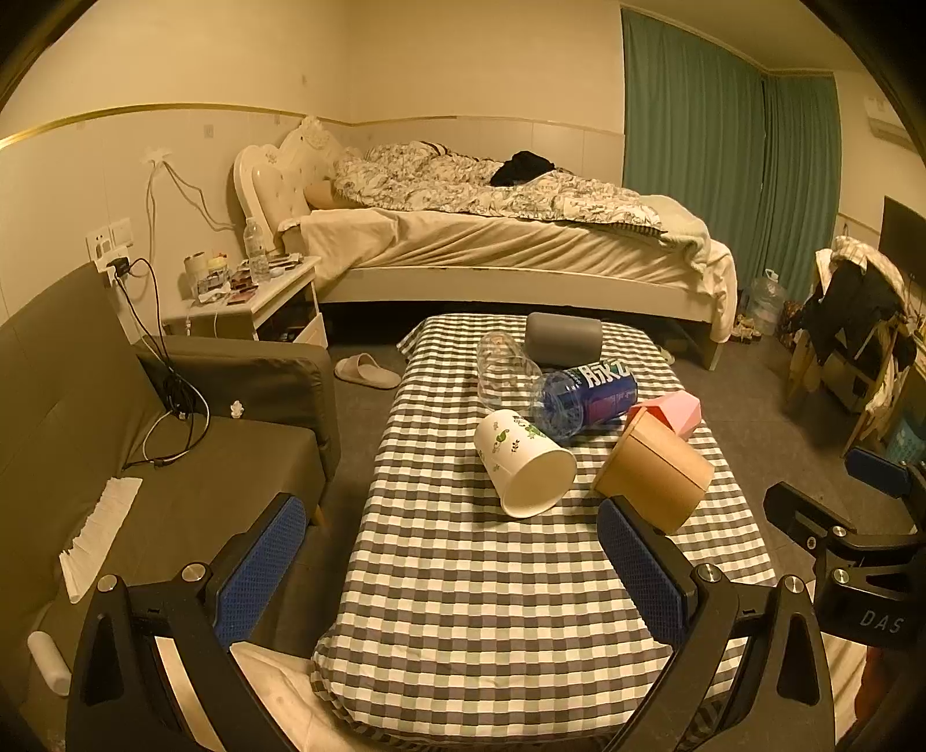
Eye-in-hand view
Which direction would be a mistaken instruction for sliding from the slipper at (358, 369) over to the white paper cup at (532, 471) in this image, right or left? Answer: left
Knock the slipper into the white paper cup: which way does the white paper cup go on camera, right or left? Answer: right
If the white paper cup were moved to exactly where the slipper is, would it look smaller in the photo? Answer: yes
